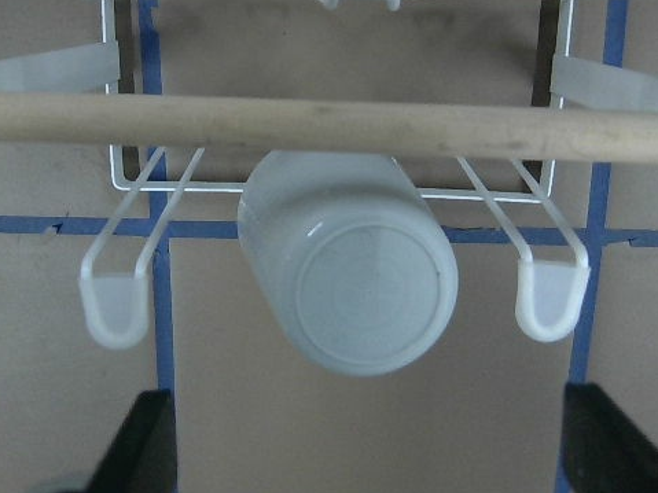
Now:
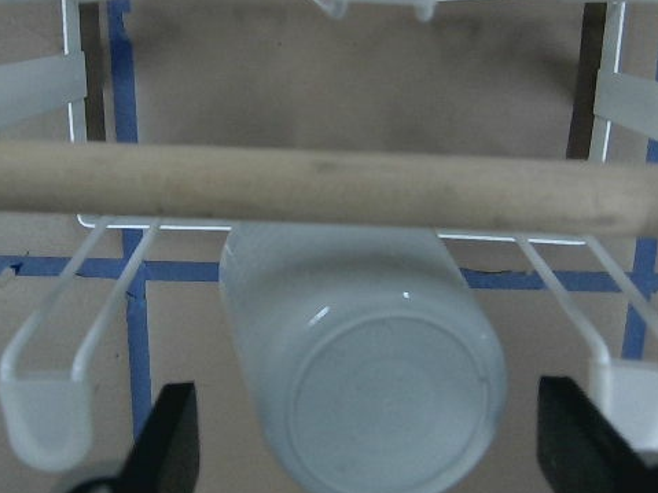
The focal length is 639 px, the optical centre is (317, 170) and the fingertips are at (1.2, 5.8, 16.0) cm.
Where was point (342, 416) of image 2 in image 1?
[335, 300]
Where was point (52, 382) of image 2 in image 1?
[120, 279]
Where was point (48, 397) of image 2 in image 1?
[117, 291]
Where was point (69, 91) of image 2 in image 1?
[107, 73]
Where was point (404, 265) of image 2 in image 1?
[380, 191]
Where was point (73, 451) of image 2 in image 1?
[134, 334]
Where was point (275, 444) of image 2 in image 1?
[284, 323]
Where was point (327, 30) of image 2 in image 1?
[325, 21]
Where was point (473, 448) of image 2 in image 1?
[433, 326]
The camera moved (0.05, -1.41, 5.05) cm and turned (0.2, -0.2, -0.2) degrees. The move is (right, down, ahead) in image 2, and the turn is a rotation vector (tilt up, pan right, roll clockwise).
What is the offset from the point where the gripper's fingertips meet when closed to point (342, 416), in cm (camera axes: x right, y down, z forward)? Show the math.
Match in image 1: (335, 300)
Lens distortion: small
Without the rotation = (335, 300) rotated by (-0.2, 0.2, 0.2) degrees = (337, 302)
Parallax in y = 302 - 416 = -114 px
Pixels from centre = 302 - 170 = 132 px
Depth = (focal length × move down - pixels from centre × move ahead) / parallax = (639 × (-1.41) - 132 × 5.05) / (-114) = (-900.99 - 666.6) / (-114) = -1567.59 / (-114) = 13.8 cm
Right of the camera = (x - centre x) × depth / focal length = (342 - 317) × 13.8 / 639 = 0.5 cm
Down from the camera = (y - centre y) × depth / focal length = (416 - 170) × 13.8 / 639 = 5.3 cm
From the fingertips = (right, down, depth) - fingertips = (0.5, 5.3, 13.8) - (1.2, 5.8, 16.0) = (-0.7, -0.5, -2.2) cm
Between the fingers? yes
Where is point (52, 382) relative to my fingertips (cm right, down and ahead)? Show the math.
Match in image 1: (120, 279)
Lens distortion: small
Without the rotation = (120, 279) rotated by (-0.2, 0.2, 0.2) degrees = (122, 280)
Parallax in y = 280 - 382 = -102 px
Pixels from centre = 280 - 170 = 110 px
Depth = (focal length × move down - pixels from centre × move ahead) / parallax = (639 × (-1.41) - 110 × 5.05) / (-102) = (-900.99 - 555.5) / (-102) = -1456.49 / (-102) = 14.3 cm
Right of the camera = (x - centre x) × depth / focal length = (52 - 317) × 14.3 / 639 = -5.9 cm
Down from the camera = (y - centre y) × depth / focal length = (382 - 170) × 14.3 / 639 = 4.7 cm
From the fingertips = (right, down, depth) - fingertips = (-5.9, 4.7, 14.3) - (1.2, 5.8, 16.0) = (-7.1, -1.1, -1.7) cm
Between the fingers? no
